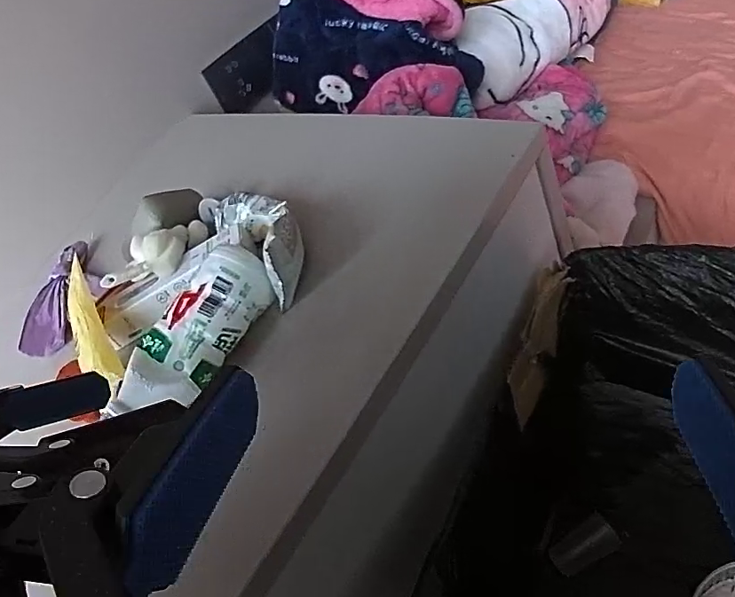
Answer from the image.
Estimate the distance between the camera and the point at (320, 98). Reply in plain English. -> 25.2 inches from the camera.
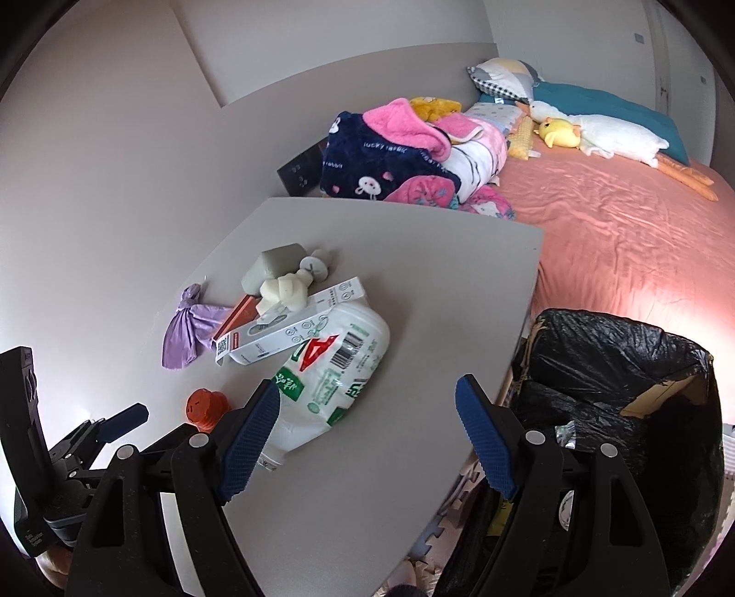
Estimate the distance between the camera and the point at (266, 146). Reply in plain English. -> 18.6 inches from the camera.
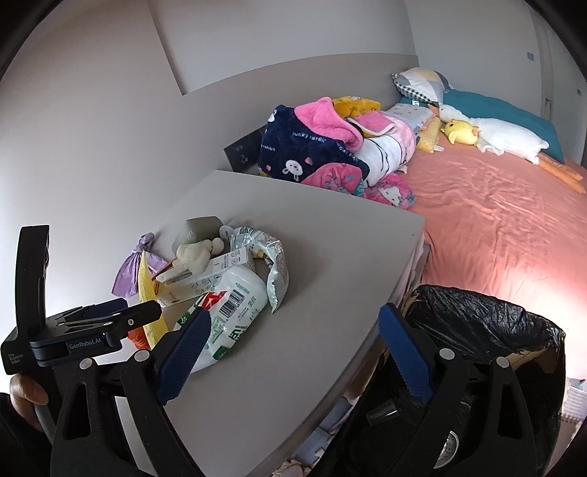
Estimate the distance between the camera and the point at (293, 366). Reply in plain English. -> 7.1 inches from the camera.
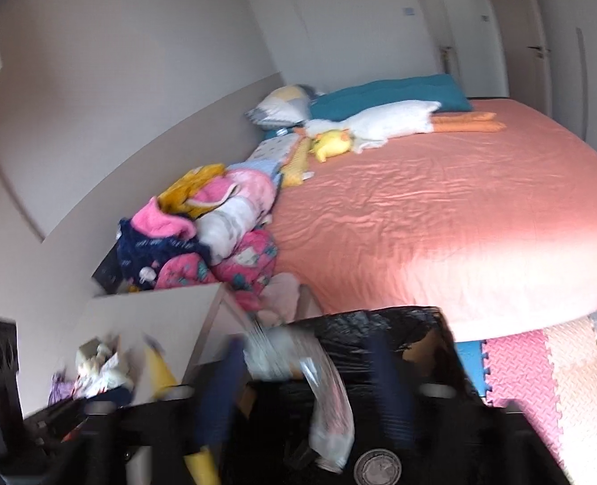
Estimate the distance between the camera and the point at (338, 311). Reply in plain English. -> 32.2 inches from the camera.
